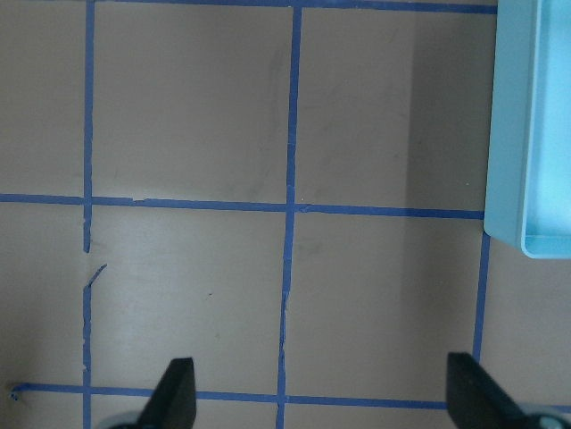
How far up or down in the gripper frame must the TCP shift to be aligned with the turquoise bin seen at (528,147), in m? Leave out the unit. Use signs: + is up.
+0.100
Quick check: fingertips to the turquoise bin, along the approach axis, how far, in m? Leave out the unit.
0.247
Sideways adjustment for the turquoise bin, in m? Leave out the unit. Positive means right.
+0.220
